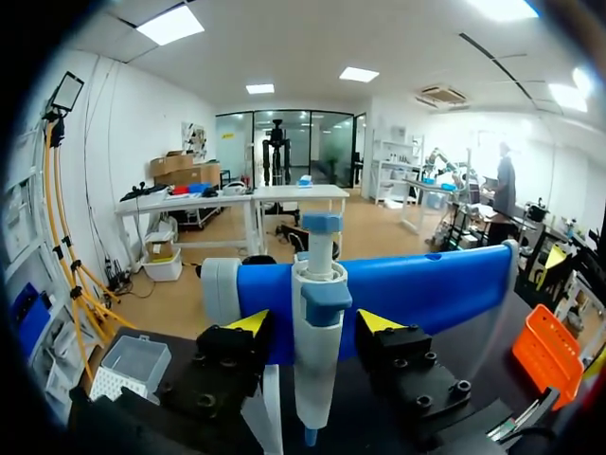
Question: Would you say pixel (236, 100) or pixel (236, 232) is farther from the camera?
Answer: pixel (236, 100)

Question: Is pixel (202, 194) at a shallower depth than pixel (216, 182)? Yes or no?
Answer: yes

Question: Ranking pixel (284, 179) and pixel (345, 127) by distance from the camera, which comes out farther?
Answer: pixel (345, 127)

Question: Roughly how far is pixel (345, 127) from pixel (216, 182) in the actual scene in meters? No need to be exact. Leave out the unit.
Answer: 4.0

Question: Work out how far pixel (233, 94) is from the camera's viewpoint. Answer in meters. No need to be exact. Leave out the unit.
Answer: 3.6

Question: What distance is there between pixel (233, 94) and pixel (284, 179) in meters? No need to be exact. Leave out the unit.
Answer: 3.0

